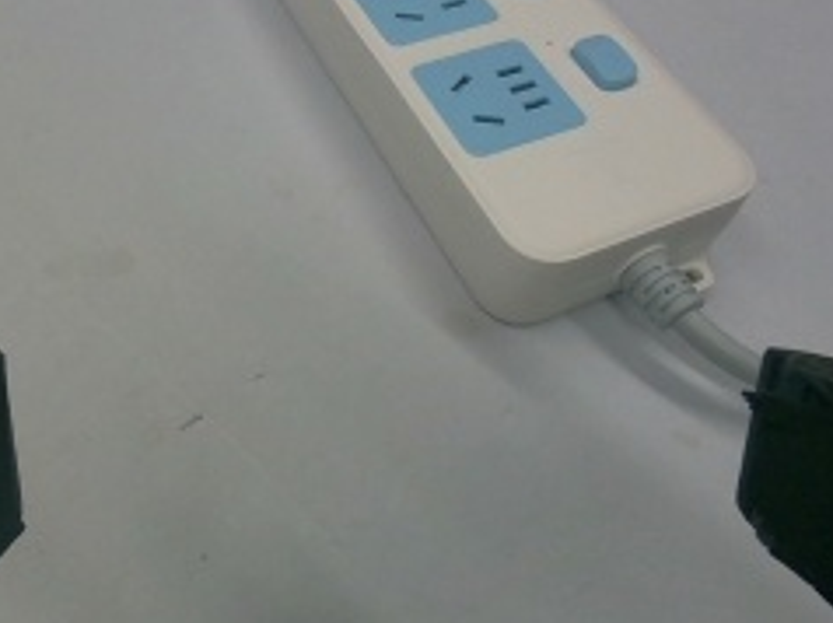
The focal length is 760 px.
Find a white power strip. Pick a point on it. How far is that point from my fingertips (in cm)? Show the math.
Where the fingertips would meet: at (370, 372), depth ≈ 11.2 cm
White power strip: at (561, 159), depth ≈ 18.1 cm
Forward = object depth - fingertip depth = 18.1 - 11.2 = 6.9 cm
Right of the fingertips ≈ 5.1 cm
Down from the fingertips ≈ -4.7 cm
Straight-line distance = √(forward² + right² + down²) = √(6.9² + 5.1² + (-4.7)²) = 9.8 cm
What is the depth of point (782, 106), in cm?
23.5
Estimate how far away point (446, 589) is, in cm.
15.8
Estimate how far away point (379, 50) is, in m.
0.199
